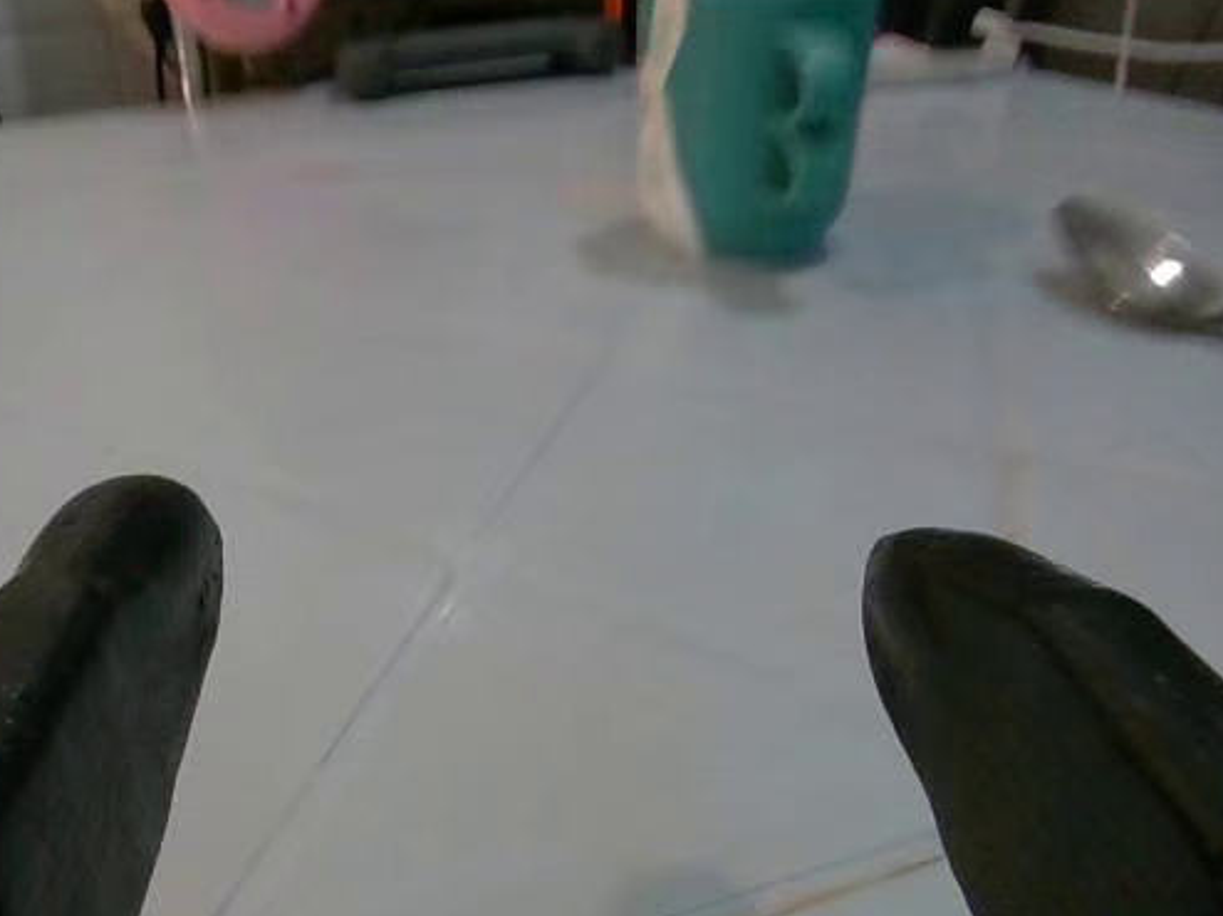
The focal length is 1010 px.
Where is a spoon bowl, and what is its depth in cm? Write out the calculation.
Position in the image: (1140, 268)
Opposite edges: (1116, 317), (1160, 228)
Apparent size = sqrt((1160 - 1116)^2 + (317 - 228)^2) = 99 px
Real size: about 2.9 cm
Depth = focal length * real size / apparent size = 1010 * 2.9 / 99 = 29.6 cm
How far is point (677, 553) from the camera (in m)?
0.222
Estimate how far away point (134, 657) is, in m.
0.077
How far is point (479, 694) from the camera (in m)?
0.186
